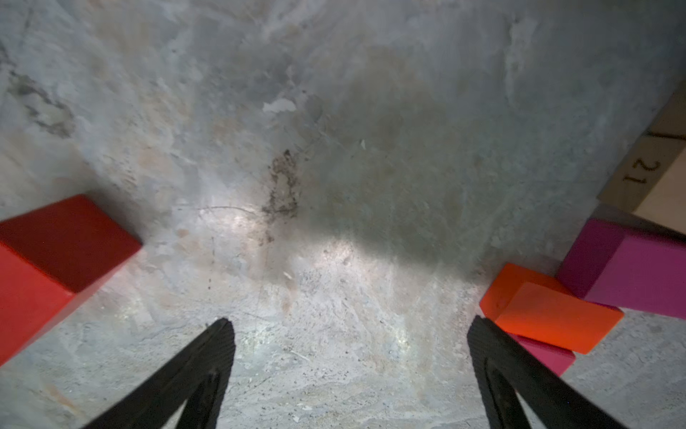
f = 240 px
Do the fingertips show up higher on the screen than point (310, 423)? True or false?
True.

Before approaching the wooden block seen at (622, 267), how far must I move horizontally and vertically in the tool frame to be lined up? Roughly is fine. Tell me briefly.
Move 11 cm to the right and 3 cm up.

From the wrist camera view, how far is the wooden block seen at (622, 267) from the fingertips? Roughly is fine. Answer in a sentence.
The separation between the fingertips and the wooden block seen at (622, 267) measures 11 cm.

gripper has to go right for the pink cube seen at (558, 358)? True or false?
True.

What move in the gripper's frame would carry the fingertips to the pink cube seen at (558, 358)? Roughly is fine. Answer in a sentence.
Move the gripper 10 cm to the right, 2 cm down and 1 cm forward.

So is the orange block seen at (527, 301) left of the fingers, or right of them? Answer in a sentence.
To line up with the orange block seen at (527, 301), the gripper must shift right.

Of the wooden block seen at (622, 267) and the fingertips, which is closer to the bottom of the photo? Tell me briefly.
The fingertips are nearer the bottom of the photo than the wooden block seen at (622, 267).

